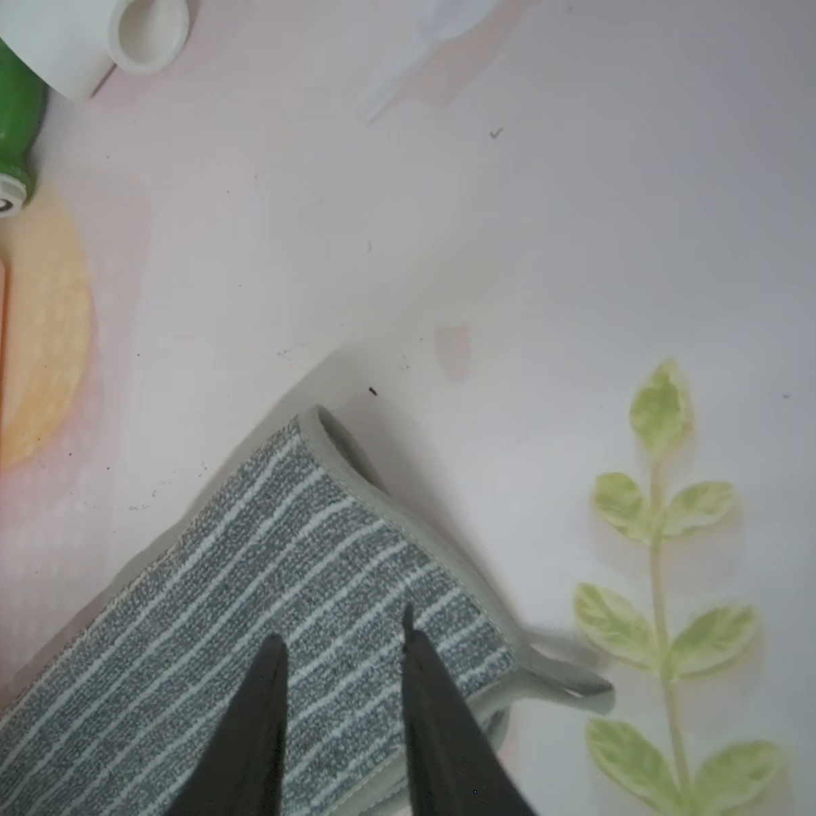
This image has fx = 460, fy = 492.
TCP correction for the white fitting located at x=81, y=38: left: 9.8 cm / up: 12.5 cm
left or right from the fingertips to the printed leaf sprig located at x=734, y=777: right
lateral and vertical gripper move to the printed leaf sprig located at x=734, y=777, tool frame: right: 12.8 cm / down: 8.1 cm
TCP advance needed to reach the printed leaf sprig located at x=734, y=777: 2.1 cm
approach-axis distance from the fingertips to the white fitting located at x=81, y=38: 14.5 cm
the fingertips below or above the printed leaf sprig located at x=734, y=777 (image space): above
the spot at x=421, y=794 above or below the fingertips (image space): below
